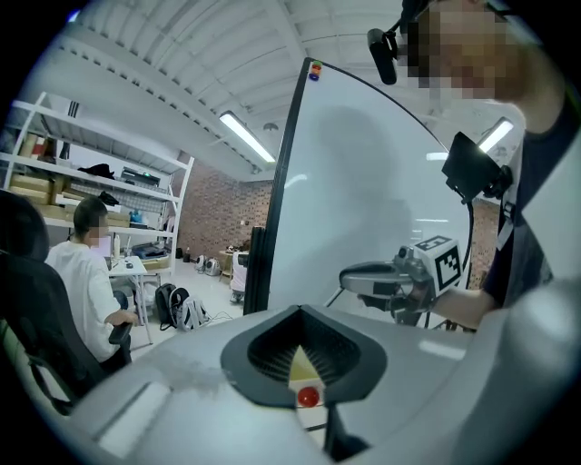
Does the spot at 249,222 sit beyond the 160 cm mark from the camera? Answer yes or no.
Yes
does the spot at 232,163 sit further than 100 cm away from the lens
Answer yes or no.
Yes
Distance between the spot at 226,298 and the spot at 249,222 please
Tell me briefly.
About 169 cm apart.
What margin of depth does the spot at 226,298 have over the spot at 280,263? Tell me briefly.
179 cm farther.
Tell me whether the spot at 186,210 is closer to the camera than the spot at 176,293. Answer yes or no.
No
Need depth of the spot at 360,288 from the camera. Tell me briefly.
Approximately 19 cm.
Distance, the spot at 232,163 to the spot at 360,288? Tell me briefly.
316 cm
